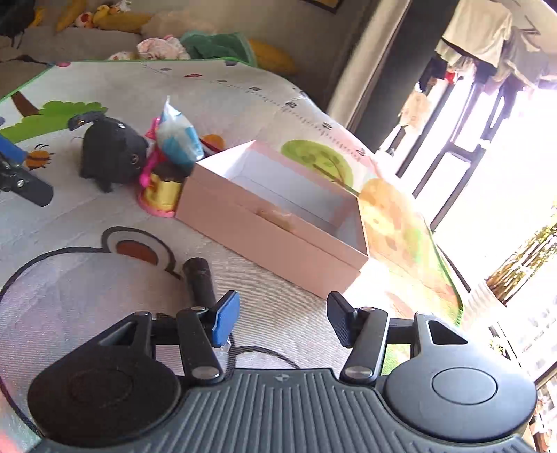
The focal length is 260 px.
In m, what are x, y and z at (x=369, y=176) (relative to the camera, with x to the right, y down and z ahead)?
(0.198, -0.132, 0.555)

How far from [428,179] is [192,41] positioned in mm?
3070

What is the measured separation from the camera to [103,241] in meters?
0.190

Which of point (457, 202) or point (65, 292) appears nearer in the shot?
point (65, 292)

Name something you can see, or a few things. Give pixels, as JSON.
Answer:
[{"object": "black wrapped tube", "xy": [200, 279]}]

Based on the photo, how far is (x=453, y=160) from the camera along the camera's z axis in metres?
2.502

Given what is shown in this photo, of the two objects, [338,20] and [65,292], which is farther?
[338,20]

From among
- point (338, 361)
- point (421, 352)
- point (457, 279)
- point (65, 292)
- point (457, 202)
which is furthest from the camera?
point (457, 202)

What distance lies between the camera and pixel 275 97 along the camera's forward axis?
56.9 centimetres

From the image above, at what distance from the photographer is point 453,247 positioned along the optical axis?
219.6 centimetres

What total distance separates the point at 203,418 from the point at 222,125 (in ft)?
1.703

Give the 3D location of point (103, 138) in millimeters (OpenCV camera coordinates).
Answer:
(-191, -104, 215)

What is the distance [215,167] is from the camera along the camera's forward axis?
0.281 metres

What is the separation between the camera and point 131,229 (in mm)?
221

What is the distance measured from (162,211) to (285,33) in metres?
1.338

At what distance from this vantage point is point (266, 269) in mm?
268

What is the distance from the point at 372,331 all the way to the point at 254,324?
0.476ft

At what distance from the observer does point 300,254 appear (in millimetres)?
253
